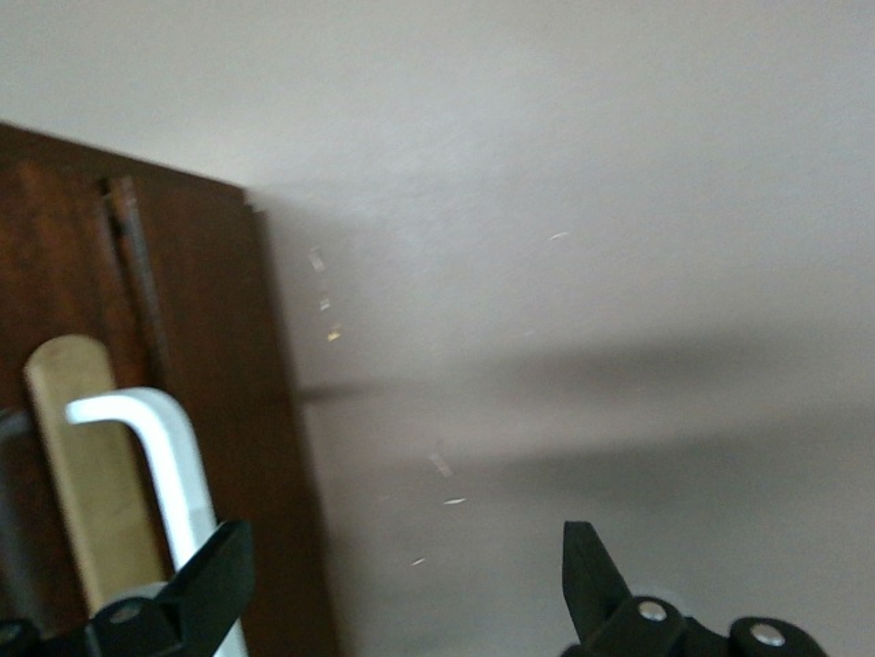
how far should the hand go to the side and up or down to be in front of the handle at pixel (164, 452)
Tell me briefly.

Needs 3.2 inches left and 0.9 inches up to point at the handle at pixel (164, 452).

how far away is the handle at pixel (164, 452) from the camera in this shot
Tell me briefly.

It's roughly 6.8 inches from the lens.

